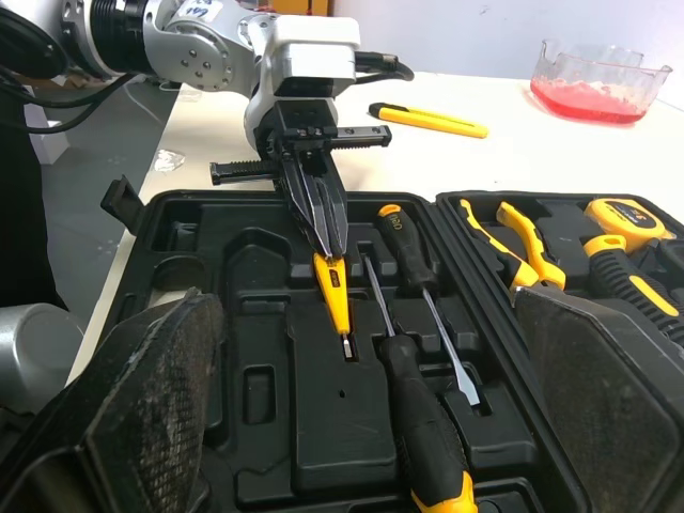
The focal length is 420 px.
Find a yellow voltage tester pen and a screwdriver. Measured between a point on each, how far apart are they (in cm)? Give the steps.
Yellow voltage tester pen: pixel (383, 111), depth ≈ 51.5 cm
Screwdriver: pixel (395, 224), depth ≈ 28.5 cm
Offset in the image plane ≈ 15.5 cm
Depth offset = 51.5 - 28.5 = 23.0 cm
Distance = √(offset in the image plane² + depth offset²) = √(15.5² + 23.0²) = 27.7 cm
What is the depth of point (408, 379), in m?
0.190
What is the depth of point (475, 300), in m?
0.235
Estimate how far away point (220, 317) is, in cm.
10.3
